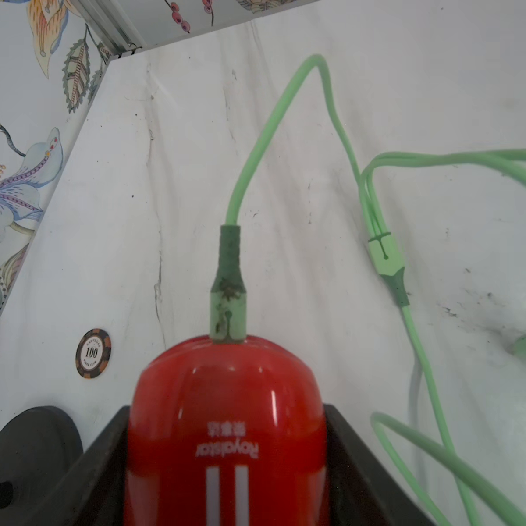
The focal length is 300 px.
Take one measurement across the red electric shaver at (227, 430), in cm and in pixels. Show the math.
True size: about 5.0 cm
Edges: (128, 430), (326, 430)
Size in pixels = 326 - 128 = 198 px
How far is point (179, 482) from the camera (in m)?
0.064
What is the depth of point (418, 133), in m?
0.203
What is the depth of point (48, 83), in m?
0.404
